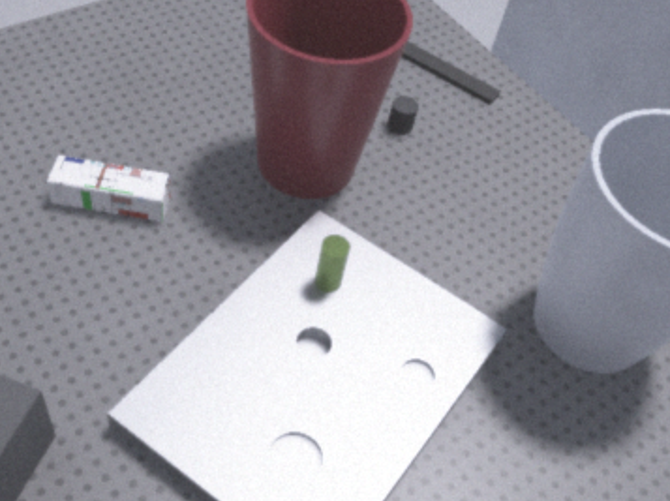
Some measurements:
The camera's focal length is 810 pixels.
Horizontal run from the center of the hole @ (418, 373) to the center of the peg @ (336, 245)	0.07 m
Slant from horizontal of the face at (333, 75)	83°
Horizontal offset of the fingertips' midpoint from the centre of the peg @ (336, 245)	0.22 m
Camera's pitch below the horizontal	50°
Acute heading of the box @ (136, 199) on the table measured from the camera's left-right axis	6°
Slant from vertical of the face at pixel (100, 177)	90°
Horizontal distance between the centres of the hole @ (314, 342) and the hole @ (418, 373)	0.05 m
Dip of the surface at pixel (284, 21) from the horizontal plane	83°
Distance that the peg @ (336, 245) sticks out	0.03 m
